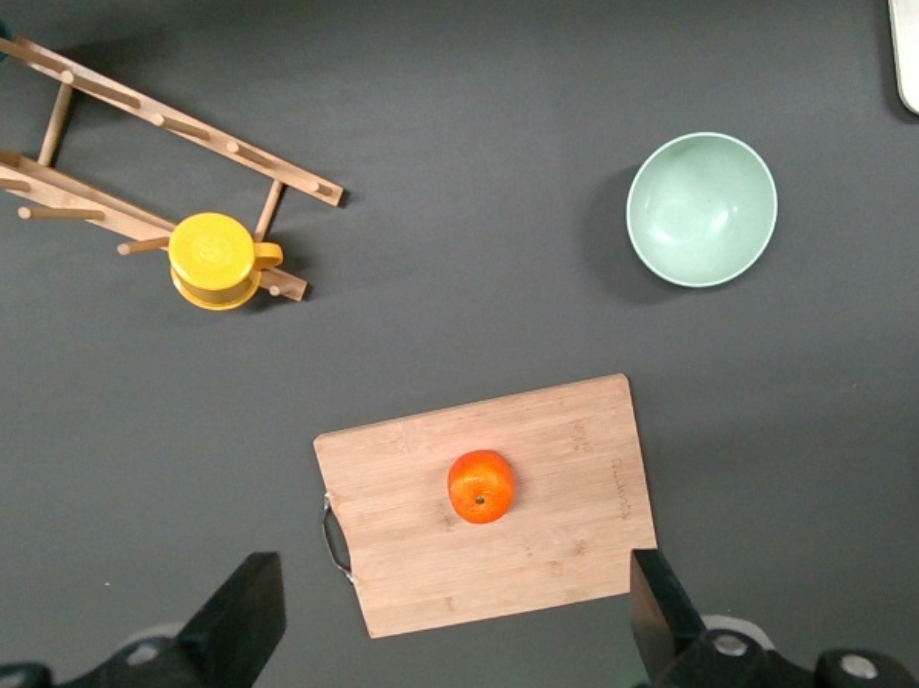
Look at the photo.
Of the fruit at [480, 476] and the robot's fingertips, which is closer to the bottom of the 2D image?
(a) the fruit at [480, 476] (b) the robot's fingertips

b

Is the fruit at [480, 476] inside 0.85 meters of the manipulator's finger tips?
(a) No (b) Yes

b

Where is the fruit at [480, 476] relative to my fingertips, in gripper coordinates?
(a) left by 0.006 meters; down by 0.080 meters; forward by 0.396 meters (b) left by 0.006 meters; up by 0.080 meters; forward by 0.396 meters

a

